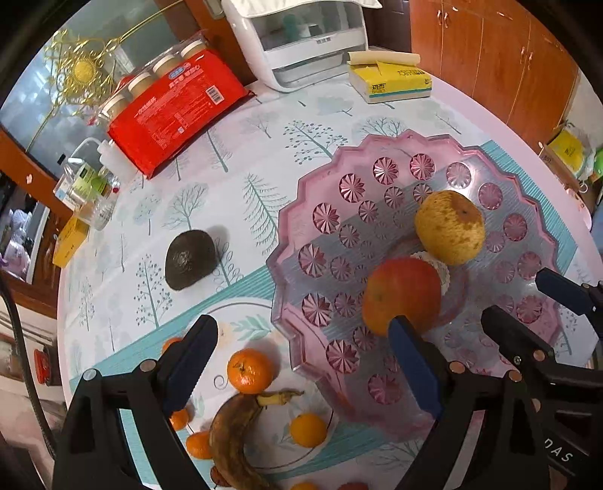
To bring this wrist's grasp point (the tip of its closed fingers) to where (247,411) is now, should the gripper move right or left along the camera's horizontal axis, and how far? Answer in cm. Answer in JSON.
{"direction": "left", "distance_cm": 4.9}

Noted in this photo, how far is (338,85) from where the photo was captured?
0.379 meters

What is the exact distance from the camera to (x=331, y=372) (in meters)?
0.145

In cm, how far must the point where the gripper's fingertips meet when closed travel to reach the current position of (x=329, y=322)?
5.7

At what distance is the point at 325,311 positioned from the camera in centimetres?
18.3

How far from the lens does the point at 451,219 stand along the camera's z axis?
0.532 feet

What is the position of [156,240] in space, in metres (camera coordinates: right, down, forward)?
(-0.232, -0.024, 0.323)

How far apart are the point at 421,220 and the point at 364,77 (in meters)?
0.293

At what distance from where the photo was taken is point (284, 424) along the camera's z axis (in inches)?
7.29

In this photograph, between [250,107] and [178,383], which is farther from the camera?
[250,107]

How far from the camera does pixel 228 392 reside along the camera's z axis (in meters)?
0.210

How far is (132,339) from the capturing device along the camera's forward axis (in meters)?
0.265

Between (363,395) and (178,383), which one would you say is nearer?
(178,383)

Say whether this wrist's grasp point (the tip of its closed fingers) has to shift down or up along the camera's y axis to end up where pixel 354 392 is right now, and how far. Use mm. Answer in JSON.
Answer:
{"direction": "down", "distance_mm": 59}

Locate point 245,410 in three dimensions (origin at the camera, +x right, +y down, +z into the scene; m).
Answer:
(-0.052, 0.146, 0.179)

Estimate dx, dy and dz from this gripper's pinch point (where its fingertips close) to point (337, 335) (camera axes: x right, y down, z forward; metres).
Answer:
(0.029, 0.028, 0.043)

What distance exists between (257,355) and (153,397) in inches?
5.83

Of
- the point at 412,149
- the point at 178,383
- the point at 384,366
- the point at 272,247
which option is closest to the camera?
the point at 178,383

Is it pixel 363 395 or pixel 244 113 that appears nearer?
pixel 363 395

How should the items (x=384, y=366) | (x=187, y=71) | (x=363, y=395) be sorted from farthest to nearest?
(x=187, y=71)
(x=384, y=366)
(x=363, y=395)

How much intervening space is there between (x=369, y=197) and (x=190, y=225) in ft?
0.819

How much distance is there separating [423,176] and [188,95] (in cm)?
43.9

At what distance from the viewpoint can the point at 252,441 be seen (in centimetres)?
18.3

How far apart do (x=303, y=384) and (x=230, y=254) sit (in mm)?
171

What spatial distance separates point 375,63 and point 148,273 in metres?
0.518

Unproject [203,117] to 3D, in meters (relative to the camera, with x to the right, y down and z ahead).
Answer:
(-0.196, -0.282, 0.381)

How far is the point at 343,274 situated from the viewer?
0.209 metres
